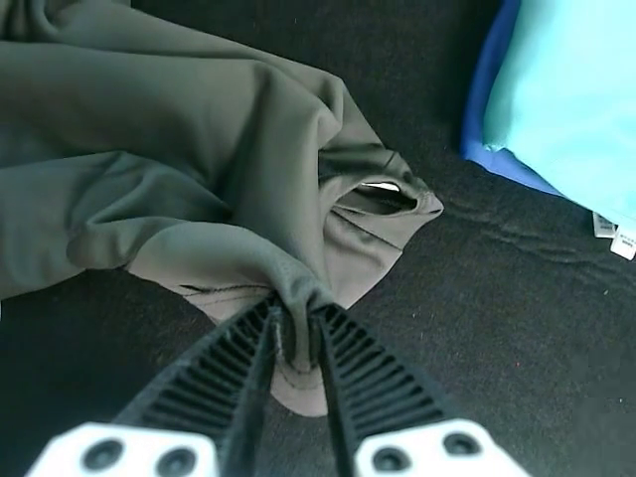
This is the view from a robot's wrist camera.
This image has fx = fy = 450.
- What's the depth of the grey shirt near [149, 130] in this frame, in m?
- 0.209 m
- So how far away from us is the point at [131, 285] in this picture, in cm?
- 24.0 cm
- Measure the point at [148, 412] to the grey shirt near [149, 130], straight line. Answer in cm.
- 15.8 cm
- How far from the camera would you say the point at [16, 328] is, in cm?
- 23.0 cm
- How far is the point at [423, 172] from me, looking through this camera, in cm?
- 26.8 cm
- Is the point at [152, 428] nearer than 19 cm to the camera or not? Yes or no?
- yes
